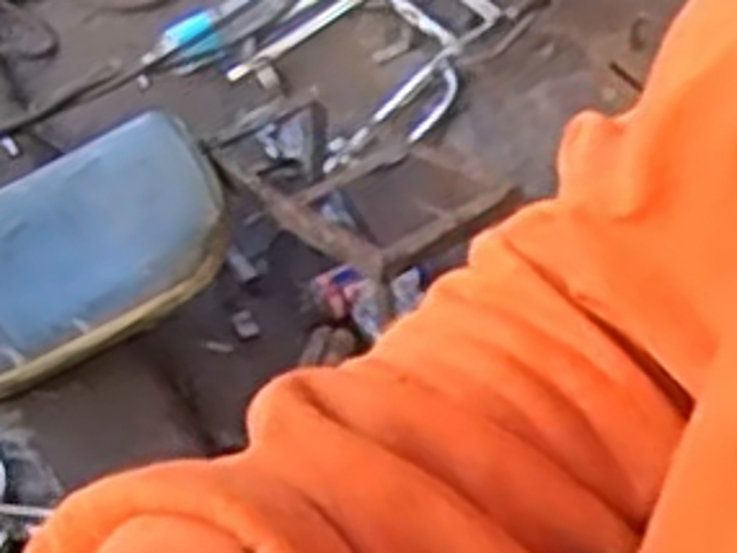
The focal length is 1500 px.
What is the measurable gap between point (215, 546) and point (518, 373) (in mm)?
93

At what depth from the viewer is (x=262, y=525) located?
265 mm

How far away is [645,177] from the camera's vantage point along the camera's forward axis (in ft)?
1.11

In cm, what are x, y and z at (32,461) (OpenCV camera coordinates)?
(-39.8, 22.2, 176.0)

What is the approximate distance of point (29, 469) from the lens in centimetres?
174.8

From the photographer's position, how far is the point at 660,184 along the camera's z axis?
336 millimetres

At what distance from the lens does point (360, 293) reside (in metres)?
2.08

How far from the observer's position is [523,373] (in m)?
0.33

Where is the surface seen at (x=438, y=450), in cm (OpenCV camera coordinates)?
(1.3, 3.4, 30.2)

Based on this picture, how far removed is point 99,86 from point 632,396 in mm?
2203

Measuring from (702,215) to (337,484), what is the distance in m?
0.10

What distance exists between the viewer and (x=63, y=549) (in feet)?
0.96

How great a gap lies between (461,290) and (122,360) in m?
1.61

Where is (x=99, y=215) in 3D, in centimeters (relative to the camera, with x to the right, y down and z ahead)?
(-33.7, -7.7, 187.6)

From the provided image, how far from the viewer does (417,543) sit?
286 millimetres

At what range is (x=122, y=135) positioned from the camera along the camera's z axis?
1930mm
